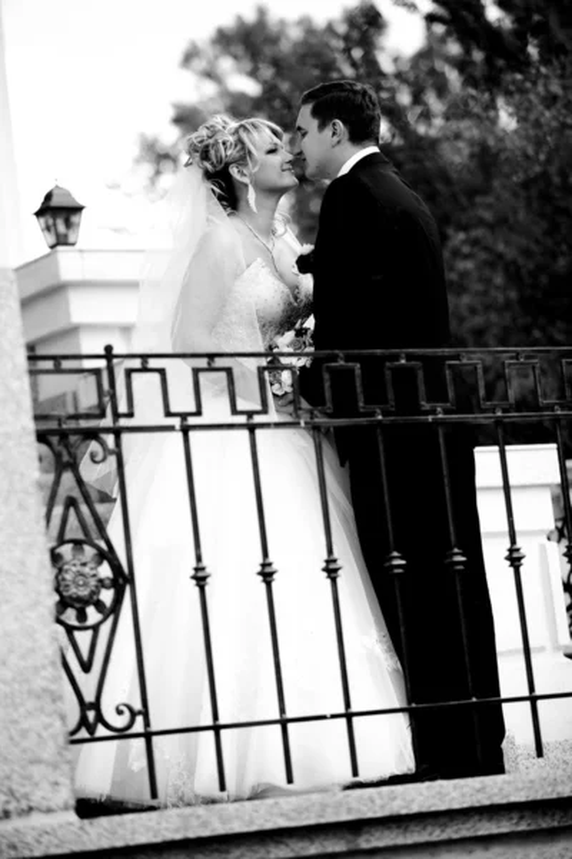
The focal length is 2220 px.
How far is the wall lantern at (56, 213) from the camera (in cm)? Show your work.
Endpoints: (56, 184), (56, 247)
Physical size ≈ 34.0 cm
Apparent size = 247 - 184 = 63 px
Distance = focal length × physical size / apparent size = 2220 × 34.0 / 63 = 1198.1 cm
